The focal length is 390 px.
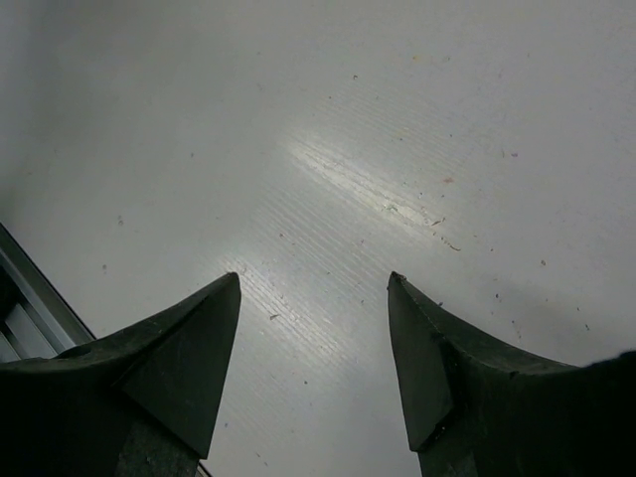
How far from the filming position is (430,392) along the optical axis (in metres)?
0.085

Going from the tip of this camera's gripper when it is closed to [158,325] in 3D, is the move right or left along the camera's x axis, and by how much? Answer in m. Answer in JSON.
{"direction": "left", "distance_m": 0.035}

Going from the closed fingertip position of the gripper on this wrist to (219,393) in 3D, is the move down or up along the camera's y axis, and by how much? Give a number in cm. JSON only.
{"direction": "down", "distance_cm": 3.0}

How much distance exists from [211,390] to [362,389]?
0.474 ft

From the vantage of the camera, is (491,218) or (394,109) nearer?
(491,218)

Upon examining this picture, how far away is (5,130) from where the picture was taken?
0.399 metres

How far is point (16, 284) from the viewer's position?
347 millimetres

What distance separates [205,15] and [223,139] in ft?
0.412

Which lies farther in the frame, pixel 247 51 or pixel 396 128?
pixel 247 51

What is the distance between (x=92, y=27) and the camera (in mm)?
387

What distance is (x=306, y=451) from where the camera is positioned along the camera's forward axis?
241mm

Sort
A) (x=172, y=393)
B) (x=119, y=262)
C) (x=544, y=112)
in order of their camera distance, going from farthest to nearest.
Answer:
(x=119, y=262) > (x=544, y=112) > (x=172, y=393)

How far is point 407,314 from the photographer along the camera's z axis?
0.358ft

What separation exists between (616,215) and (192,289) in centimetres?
27.5

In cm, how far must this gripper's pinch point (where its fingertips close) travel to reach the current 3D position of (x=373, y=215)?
11.8

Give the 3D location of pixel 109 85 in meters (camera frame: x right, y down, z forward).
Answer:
(-0.203, -0.141, 0.362)

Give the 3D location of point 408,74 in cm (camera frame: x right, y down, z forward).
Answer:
(5.7, -11.2, 26.9)

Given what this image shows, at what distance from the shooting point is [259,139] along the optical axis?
0.973ft

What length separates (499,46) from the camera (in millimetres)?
253

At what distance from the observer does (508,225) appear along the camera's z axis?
0.230 metres

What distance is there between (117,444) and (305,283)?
7.75 inches

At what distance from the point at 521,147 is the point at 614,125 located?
0.165 ft

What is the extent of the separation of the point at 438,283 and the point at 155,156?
24.9cm

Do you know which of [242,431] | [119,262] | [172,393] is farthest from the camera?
[119,262]

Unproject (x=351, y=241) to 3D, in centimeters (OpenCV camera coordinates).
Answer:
(1.7, 0.4, 25.8)

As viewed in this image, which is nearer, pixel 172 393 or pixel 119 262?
pixel 172 393

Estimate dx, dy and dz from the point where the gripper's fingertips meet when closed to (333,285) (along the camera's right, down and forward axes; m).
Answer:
(0.010, 0.014, 0.107)
